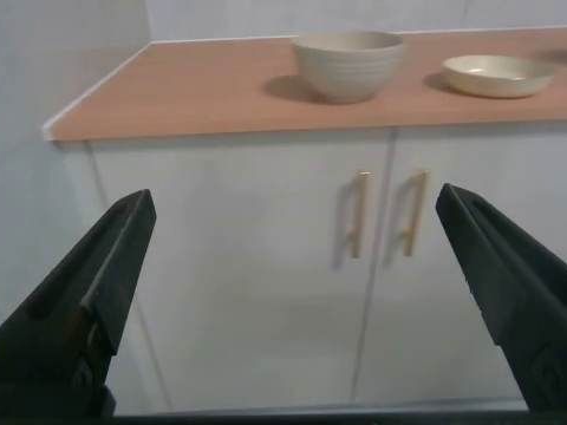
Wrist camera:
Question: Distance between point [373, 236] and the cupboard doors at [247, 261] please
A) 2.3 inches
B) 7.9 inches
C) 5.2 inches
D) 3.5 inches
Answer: B

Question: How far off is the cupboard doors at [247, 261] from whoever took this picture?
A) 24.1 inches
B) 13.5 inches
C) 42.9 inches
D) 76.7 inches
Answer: A

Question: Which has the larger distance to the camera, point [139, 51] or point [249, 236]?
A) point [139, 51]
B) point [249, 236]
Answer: A

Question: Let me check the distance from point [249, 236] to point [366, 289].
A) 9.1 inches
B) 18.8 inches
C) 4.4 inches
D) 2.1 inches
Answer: A

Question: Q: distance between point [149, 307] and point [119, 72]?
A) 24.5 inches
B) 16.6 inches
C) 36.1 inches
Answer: B

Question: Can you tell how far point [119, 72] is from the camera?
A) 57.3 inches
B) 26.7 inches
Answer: B

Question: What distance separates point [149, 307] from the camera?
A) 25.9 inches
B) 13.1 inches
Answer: A

